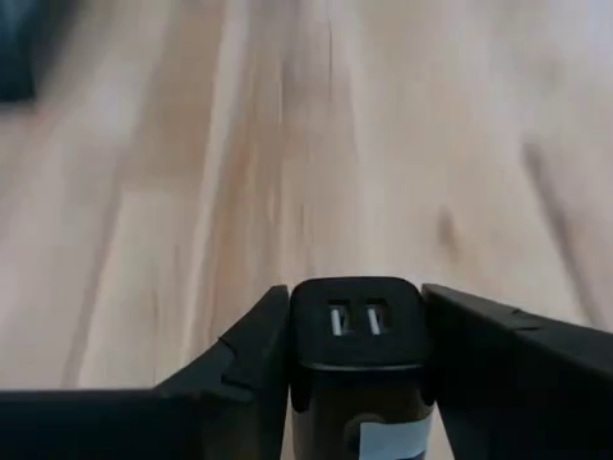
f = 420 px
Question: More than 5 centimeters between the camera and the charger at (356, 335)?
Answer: yes

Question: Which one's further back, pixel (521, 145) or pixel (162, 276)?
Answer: pixel (521, 145)

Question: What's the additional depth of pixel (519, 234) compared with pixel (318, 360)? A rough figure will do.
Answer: about 12 centimeters

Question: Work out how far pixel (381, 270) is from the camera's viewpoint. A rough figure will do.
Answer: about 20 centimeters

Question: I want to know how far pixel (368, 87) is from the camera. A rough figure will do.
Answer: about 27 centimeters

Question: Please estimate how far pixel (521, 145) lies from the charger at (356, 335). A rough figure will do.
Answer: about 20 centimeters

